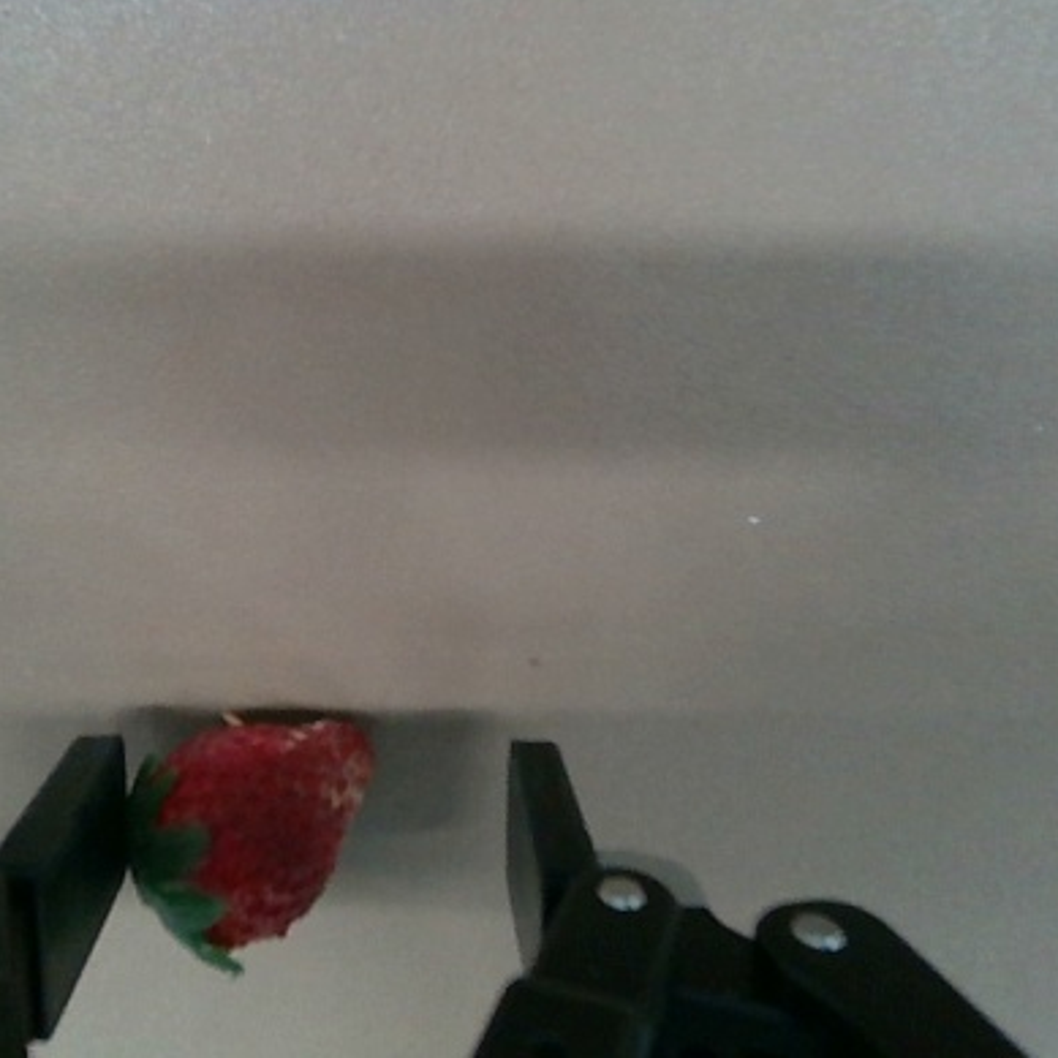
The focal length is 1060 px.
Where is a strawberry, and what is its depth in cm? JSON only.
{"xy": [237, 820], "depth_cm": 14.2}
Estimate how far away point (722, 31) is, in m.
0.14
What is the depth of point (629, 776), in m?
0.16
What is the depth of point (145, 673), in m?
0.16
